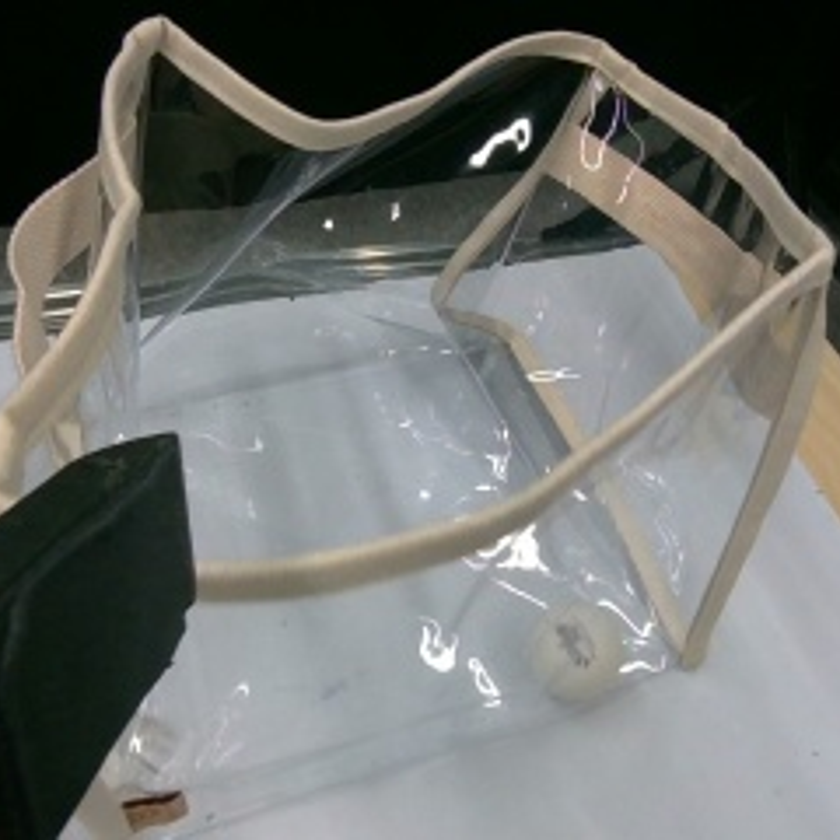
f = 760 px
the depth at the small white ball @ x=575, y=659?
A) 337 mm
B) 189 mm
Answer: A)
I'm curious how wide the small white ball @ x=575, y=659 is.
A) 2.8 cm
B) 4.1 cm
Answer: B)
